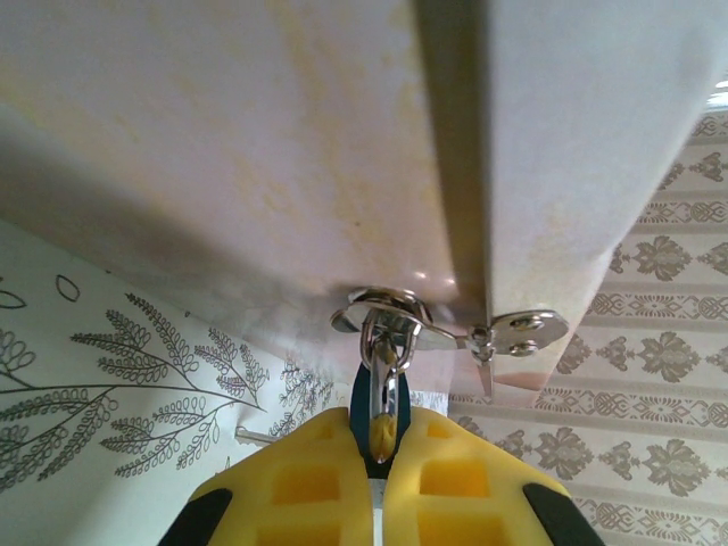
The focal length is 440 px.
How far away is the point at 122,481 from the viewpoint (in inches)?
3.51

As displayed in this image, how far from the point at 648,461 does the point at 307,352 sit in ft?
2.072

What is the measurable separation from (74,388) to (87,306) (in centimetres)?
1.5

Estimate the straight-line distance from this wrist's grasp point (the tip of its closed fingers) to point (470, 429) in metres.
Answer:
0.598

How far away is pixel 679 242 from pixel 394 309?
0.717 metres

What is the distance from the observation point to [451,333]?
88 mm

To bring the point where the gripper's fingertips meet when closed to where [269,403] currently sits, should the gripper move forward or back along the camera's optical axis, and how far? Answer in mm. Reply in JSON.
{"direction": "forward", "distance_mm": 52}

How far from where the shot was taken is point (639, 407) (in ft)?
1.948

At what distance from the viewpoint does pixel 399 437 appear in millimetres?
81

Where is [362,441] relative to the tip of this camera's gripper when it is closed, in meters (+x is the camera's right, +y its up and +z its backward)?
(-0.003, 0.005, 0.016)

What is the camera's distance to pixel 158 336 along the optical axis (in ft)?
0.322

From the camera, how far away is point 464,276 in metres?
0.067

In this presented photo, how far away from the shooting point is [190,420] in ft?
0.357

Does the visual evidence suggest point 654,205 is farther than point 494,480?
Yes

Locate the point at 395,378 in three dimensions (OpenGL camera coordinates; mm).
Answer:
(5, -18, -76)

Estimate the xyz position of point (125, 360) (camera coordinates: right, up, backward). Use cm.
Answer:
(-4.9, -1.8, -9.0)

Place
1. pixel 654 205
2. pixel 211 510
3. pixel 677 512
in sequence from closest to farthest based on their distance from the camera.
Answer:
1. pixel 211 510
2. pixel 677 512
3. pixel 654 205

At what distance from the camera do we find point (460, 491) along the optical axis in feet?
0.236

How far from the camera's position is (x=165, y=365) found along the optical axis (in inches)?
3.95

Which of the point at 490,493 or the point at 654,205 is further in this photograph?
the point at 654,205

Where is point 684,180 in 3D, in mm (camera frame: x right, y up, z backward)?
(472, 139, -654)

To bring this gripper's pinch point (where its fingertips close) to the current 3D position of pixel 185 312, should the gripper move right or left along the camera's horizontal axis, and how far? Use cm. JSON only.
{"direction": "left", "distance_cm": 4.6}

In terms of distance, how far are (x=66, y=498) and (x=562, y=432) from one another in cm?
64.9

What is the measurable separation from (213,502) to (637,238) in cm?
73.0

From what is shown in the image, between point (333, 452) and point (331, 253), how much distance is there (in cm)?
3.4

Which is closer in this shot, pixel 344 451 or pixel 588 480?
pixel 344 451

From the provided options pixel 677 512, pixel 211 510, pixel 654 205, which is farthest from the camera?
pixel 654 205
